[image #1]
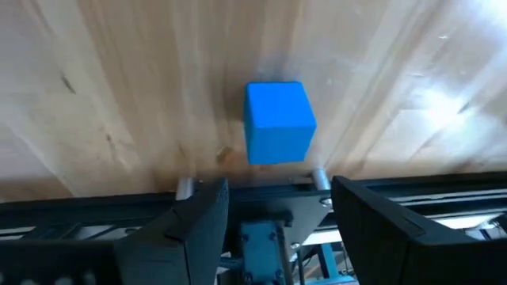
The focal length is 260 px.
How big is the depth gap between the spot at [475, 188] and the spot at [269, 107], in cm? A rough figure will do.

Approx. 13 centimeters.

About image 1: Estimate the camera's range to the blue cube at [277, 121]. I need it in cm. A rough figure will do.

Approx. 11 centimeters.

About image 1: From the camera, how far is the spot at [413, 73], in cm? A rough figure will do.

Approx. 14 centimeters.

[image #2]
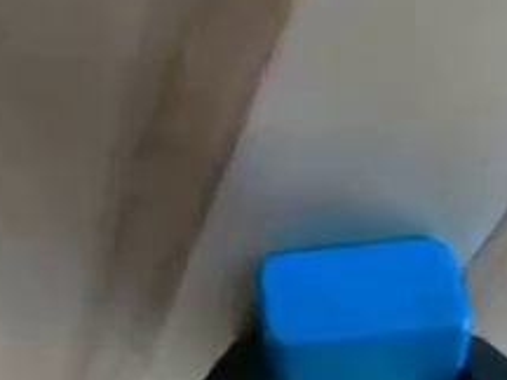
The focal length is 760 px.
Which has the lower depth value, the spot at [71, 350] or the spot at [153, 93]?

The spot at [153, 93].

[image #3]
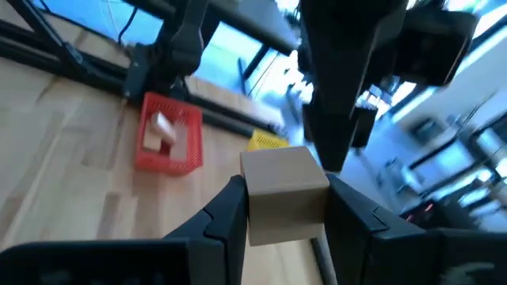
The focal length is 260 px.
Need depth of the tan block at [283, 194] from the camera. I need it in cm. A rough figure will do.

Approx. 9 centimeters.

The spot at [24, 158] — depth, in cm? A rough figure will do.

Approx. 35 centimeters.

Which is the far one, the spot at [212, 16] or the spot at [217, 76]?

The spot at [217, 76].

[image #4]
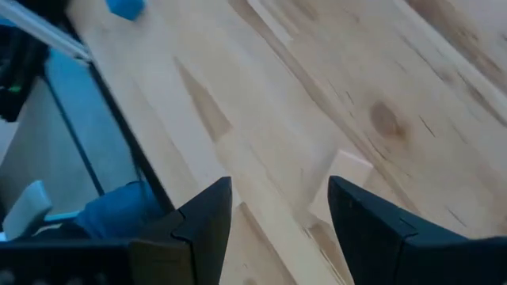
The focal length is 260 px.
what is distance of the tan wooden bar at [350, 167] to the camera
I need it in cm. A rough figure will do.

Approx. 20 centimeters.

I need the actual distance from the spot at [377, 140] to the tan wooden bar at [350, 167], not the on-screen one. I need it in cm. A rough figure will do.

Approx. 3 centimeters.

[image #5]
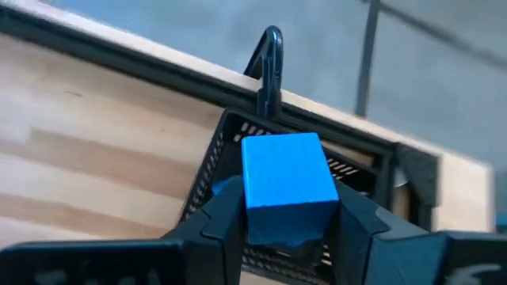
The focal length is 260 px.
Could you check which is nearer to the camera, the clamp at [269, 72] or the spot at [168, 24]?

The clamp at [269, 72].

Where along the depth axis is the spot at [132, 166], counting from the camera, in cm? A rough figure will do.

Approx. 23 centimeters.

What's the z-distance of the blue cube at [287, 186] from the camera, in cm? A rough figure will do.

Approx. 8 centimeters.

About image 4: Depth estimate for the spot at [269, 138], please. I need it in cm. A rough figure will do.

Approx. 25 centimeters.

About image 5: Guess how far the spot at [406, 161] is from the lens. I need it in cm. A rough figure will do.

Approx. 28 centimeters.

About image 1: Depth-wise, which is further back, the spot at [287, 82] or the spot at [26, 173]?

The spot at [26, 173].

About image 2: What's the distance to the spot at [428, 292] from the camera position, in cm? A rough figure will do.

Approx. 9 centimeters.

